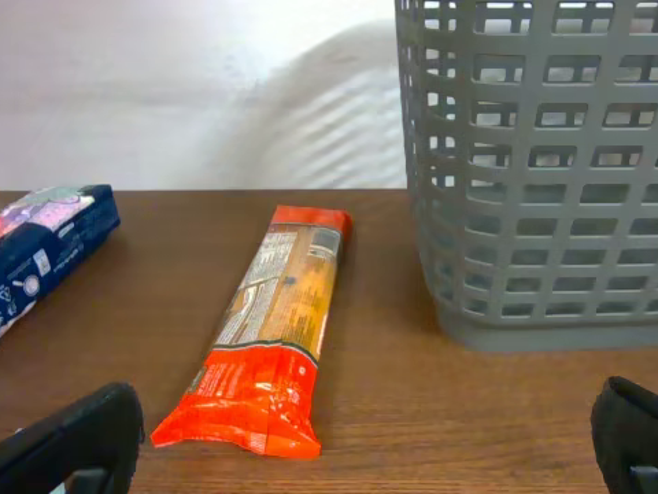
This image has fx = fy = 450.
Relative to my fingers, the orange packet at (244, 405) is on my left.
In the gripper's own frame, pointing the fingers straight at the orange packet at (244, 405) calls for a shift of 7.8 cm to the left and 12.7 cm down.
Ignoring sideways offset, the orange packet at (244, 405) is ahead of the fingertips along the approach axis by 12.5 cm.
